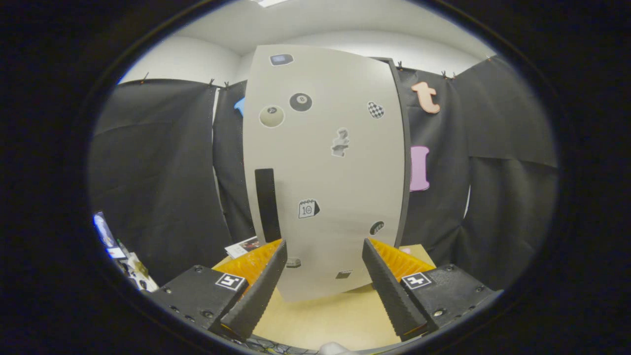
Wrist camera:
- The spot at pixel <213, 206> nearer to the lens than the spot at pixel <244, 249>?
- nope
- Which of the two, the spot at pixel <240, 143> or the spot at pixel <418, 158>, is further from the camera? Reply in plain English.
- Of the pair the spot at pixel <240, 143> and the spot at pixel <418, 158>, the one farther out is the spot at pixel <240, 143>.
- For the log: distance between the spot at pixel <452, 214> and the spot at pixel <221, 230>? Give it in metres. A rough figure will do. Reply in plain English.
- distance from the spot at pixel <452, 214> to the spot at pixel <221, 230> is roughly 1.72 m
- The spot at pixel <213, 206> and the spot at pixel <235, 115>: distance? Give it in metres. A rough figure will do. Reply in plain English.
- The estimated distance from the spot at pixel <235, 115> to the spot at pixel <213, 206> is 0.78 m.
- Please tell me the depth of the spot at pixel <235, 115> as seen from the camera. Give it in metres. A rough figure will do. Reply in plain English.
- The distance from the camera to the spot at pixel <235, 115> is 0.97 m.
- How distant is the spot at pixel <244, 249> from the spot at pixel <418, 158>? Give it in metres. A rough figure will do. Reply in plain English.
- As the crow flies, the spot at pixel <418, 158> to the spot at pixel <244, 249> is 1.14 m.
